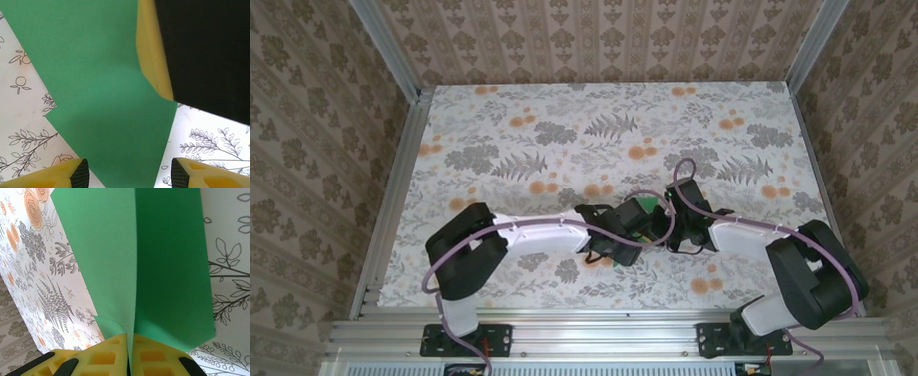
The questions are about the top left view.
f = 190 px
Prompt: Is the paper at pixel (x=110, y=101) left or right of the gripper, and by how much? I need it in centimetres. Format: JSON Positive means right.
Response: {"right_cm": -1.1}

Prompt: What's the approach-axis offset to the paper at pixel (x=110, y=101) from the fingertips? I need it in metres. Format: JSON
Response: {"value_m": 0.031}

